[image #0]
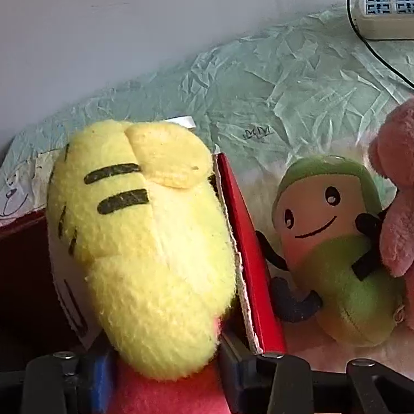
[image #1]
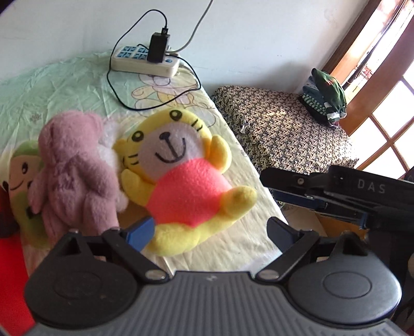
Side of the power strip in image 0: right.
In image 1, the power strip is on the left.
